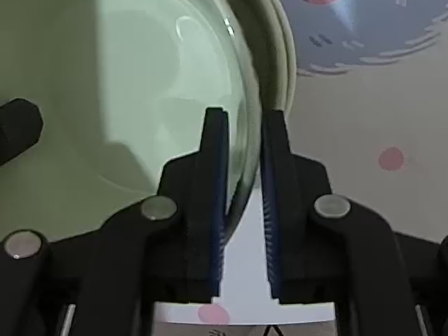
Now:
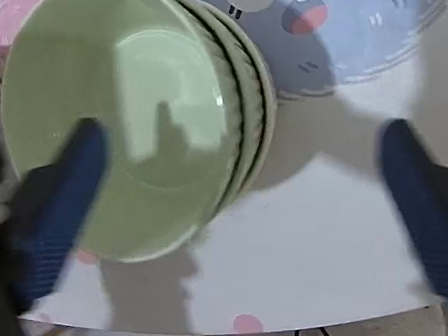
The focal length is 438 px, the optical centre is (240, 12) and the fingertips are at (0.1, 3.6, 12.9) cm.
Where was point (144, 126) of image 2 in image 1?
[124, 91]
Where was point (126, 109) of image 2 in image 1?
[102, 68]
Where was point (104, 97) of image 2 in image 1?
[74, 48]
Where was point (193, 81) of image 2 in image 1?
[187, 41]
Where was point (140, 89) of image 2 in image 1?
[122, 45]
